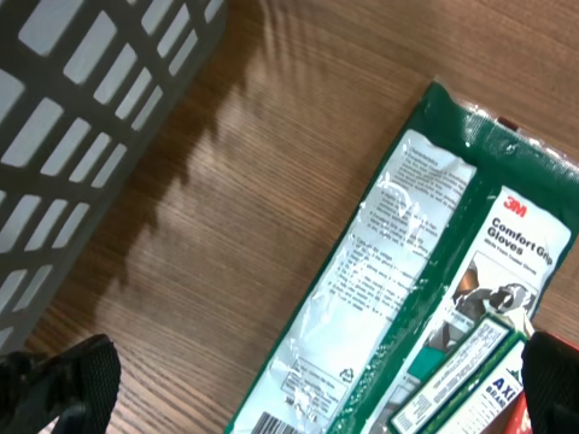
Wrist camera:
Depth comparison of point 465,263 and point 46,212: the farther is point 465,263.
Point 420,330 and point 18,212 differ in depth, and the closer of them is point 18,212.
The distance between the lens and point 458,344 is 218 mm.
